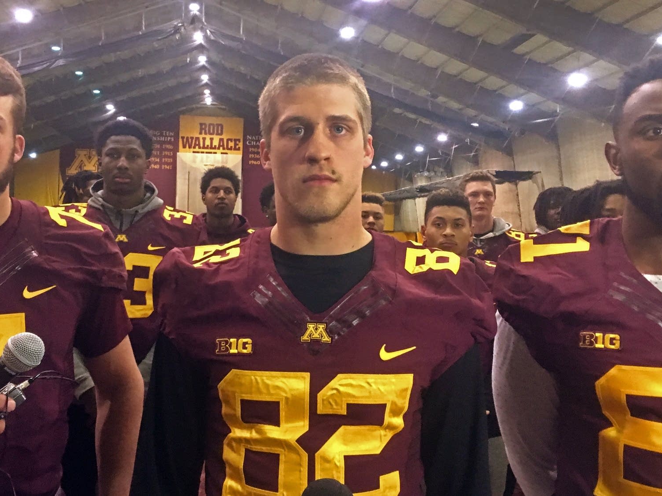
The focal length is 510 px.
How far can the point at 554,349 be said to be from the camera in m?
1.63

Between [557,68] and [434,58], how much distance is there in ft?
7.49

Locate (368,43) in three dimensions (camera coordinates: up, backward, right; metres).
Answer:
(4.05, -10.23, 0.72)

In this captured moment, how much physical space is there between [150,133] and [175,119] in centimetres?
1382

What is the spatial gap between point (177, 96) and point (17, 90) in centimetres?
1523

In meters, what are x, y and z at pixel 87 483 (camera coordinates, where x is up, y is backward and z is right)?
(-1.19, -2.52, -1.23)

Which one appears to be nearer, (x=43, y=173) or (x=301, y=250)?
(x=301, y=250)

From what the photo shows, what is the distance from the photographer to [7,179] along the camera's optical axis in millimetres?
1632

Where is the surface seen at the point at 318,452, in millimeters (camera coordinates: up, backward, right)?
(-538, -1349, -34)

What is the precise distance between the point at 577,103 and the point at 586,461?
8.77 metres

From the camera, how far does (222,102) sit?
16.6m

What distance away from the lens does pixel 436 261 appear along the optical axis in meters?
1.61

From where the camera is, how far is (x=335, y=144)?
1.48 m

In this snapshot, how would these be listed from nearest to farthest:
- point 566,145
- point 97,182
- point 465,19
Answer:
1. point 97,182
2. point 465,19
3. point 566,145

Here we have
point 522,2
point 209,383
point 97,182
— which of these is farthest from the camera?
point 522,2

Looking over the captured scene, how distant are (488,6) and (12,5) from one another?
7.32 m

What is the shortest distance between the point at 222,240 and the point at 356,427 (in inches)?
108

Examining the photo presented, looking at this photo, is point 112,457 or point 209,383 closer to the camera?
point 209,383

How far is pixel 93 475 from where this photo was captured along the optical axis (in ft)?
8.36

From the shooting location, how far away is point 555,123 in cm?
1085

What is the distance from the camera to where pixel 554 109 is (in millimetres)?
10524

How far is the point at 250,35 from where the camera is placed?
11.2 m

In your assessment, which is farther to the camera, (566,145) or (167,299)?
(566,145)
